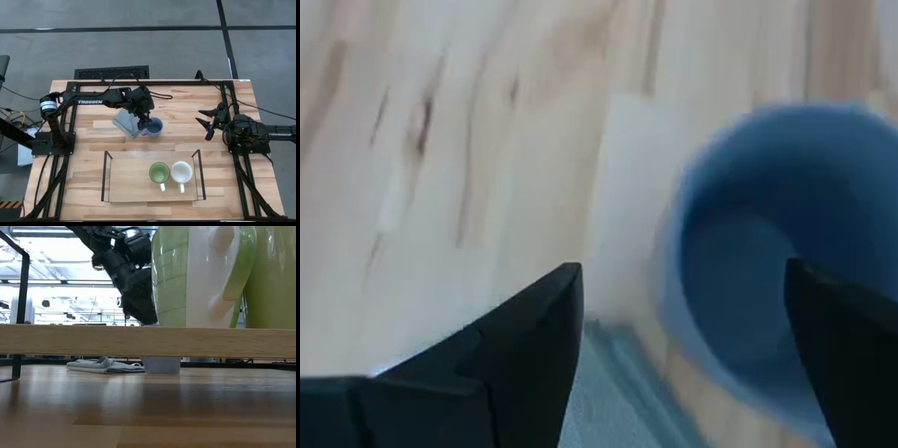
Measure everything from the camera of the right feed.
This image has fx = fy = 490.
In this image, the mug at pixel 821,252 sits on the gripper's right.
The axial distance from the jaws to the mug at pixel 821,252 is 8.5 cm.
